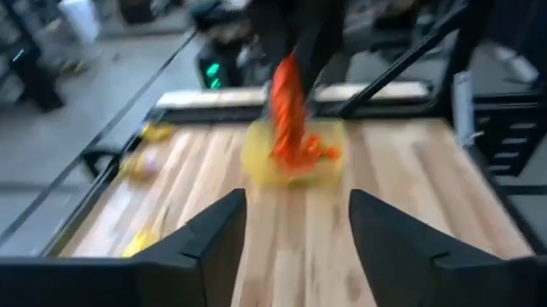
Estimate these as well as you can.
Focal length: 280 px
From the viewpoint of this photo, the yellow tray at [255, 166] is twenty inches away.
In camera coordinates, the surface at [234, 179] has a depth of twenty-two inches.
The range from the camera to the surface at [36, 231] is sixty-five inches.
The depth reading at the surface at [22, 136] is one hundred one inches.
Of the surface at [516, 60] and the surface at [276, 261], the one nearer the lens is the surface at [276, 261].
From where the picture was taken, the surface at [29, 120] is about one hundred ten inches away.
